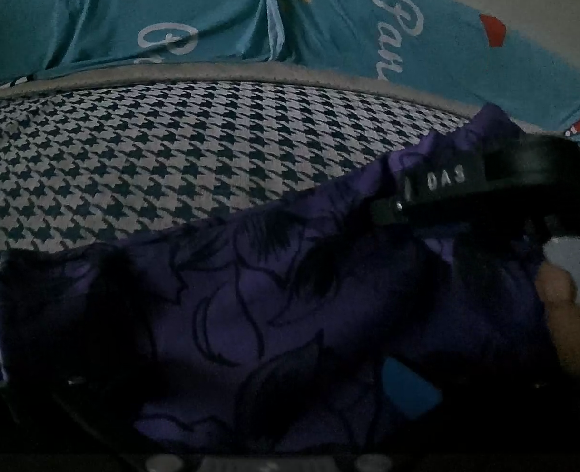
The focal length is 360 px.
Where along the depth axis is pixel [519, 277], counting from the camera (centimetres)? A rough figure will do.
18
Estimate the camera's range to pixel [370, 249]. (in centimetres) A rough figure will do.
19
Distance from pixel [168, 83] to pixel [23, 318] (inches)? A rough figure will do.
13
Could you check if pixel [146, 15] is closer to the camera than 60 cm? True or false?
True
